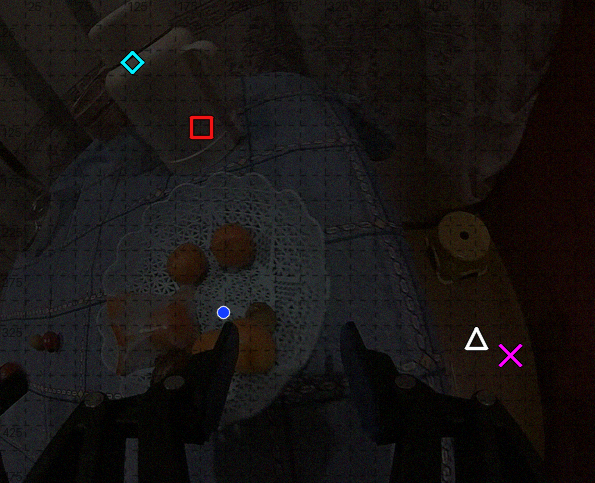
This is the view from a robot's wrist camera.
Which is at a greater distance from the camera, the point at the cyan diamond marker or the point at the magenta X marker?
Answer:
The farther one is the point at the magenta X marker.
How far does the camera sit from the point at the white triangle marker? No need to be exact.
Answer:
0.74 m.
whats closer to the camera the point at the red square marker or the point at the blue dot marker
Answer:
Closer: the point at the blue dot marker
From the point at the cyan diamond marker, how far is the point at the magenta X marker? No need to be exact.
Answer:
About 1.15 m, straight-line.
